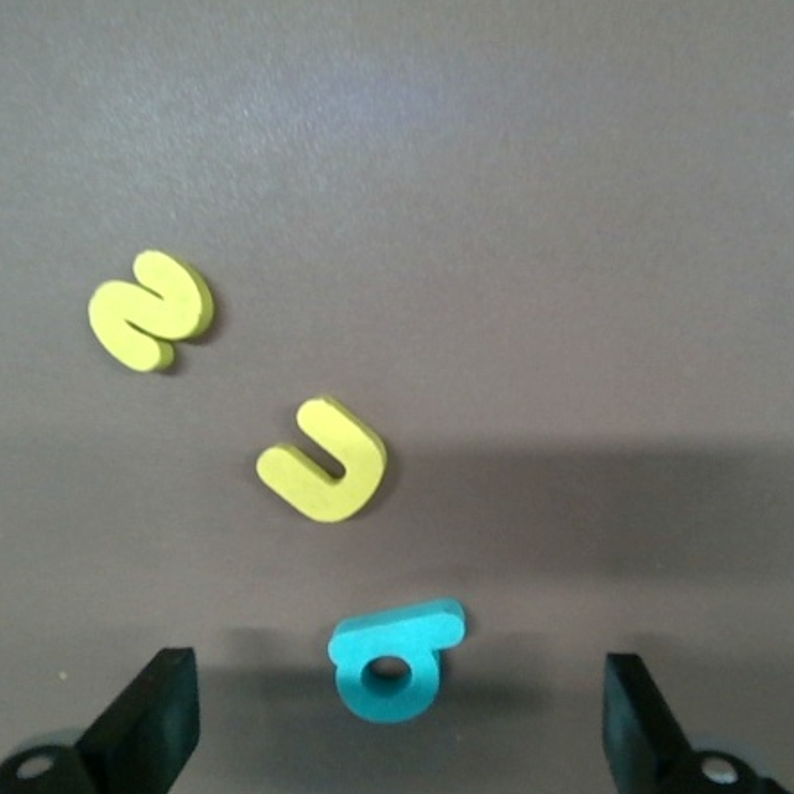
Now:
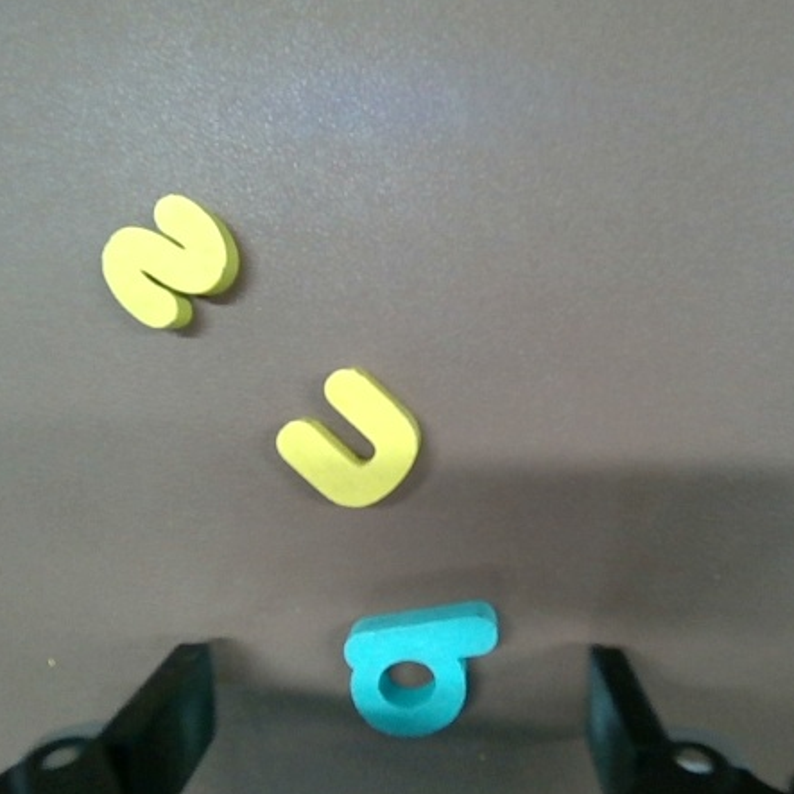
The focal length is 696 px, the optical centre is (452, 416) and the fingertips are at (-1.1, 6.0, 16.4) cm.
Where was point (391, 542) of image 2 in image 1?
[367, 548]
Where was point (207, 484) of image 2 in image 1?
[194, 507]
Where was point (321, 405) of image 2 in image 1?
[295, 432]
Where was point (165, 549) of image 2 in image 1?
[159, 566]
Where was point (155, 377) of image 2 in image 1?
[141, 413]
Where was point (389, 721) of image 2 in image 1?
[372, 710]
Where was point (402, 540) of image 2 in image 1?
[377, 546]
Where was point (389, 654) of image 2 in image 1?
[369, 651]
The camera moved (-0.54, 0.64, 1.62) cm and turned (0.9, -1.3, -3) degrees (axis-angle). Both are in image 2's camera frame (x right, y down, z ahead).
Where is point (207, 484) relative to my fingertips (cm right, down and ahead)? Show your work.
In image 1: (194, 507)
Lens distortion: small
Without the rotation = (194, 507) rotated by (-0.9, 1.3, 3) degrees = (207, 504)
Shift in y = 504 − 484 = 20 px
Pixels from centre = 504 − 416 = 88 px
Depth = (focal length × move down − pixels from centre × move ahead) / shift = (696 × 0.64 − 88 × 1.62) / 20 = (445.44 − 142.56) / 20 = 302.88 / 20 = 15.1 cm
Right of the camera = (x − centre x) × depth / focal length = (207 − 452) × 15.1 / 696 = -5.3 cm
Down from the camera = (y − centre y) × depth / focal length = (484 − 416) × 15.1 / 696 = 1.5 cm
Offset = (right, down, depth) − fingertips = (-5.3, 1.5, 15.1) − (-1.1, 6.0, 16.4) = (-4.2, -4.5, -1.3) cm
Between the fingers? no
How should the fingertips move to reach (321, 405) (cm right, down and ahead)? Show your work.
In image 1: (295, 432)
Lens distortion: small
Without the rotation = (295, 432) rotated by (-0.9, 1.3, 3) degrees = (311, 435)
Shift in y = 435 − 405 = 30 px
Pixels from centre = 435 − 416 = 19 px
Depth = (focal length × move down − pixels from centre × move ahead) / shift = (696 × 0.64 − 19 × 1.62) / 30 = (445.44 − 30.78) / 30 = 414.66 / 30 = 13.8 cm
Right of the camera = (x − centre x) × depth / focal length = (321 − 452) × 13.8 / 696 = -2.6 cm
Down from the camera = (y − centre y) × depth / focal length = (405 − 416) × 13.8 / 696 = -0.2 cm
Offset = (right, down, depth) − fingertips = (-2.6, -0.2, 13.8) − (-1.1, 6.0, 16.4) = (-1.5, -6.2, -2.6) cm
Between the fingers? no
